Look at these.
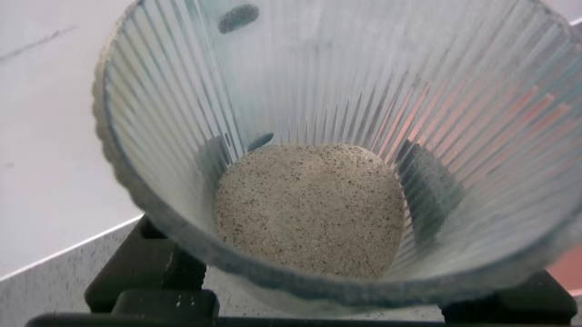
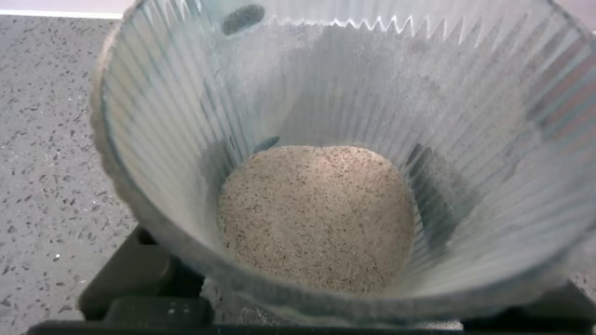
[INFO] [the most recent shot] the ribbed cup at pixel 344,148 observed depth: 164 millimetres.
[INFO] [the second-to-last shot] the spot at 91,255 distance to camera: 365 millimetres.
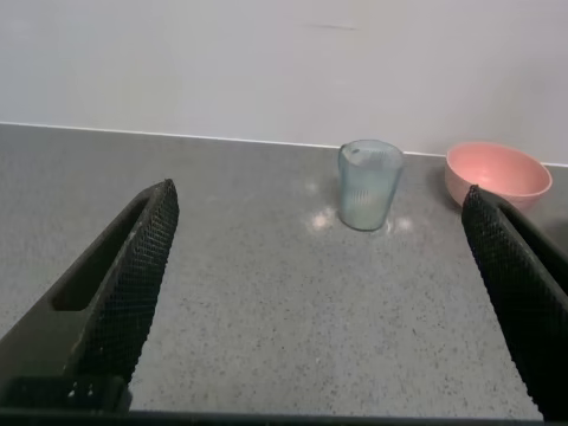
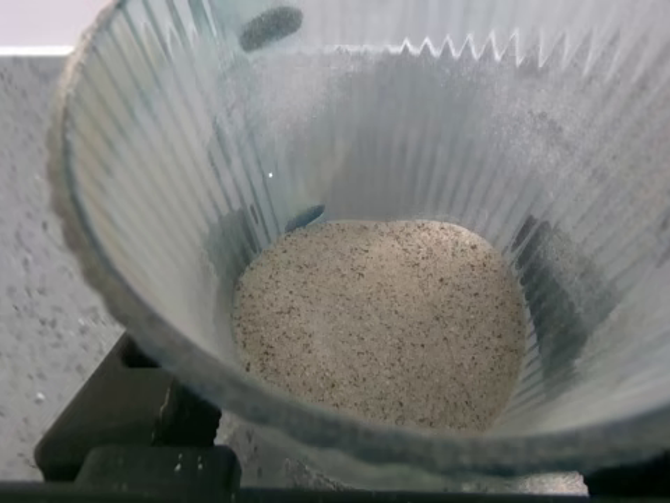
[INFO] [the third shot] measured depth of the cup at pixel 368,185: 512 millimetres.
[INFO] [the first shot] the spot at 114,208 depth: 344 millimetres.
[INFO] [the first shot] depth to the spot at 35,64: 202 millimetres.
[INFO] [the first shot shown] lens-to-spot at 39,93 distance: 218 millimetres.
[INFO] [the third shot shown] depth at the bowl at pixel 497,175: 607 millimetres.
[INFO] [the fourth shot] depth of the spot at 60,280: 184 millimetres.
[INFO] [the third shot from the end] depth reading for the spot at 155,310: 60 millimetres.
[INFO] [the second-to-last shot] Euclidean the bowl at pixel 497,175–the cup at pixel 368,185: 248 millimetres.
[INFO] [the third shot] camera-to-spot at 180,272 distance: 484 millimetres.
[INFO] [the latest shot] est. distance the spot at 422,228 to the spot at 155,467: 129 millimetres.
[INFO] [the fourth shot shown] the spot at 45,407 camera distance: 158 millimetres.
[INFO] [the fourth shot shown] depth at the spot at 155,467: 61 millimetres.
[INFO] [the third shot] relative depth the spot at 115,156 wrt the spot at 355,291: 234 millimetres.
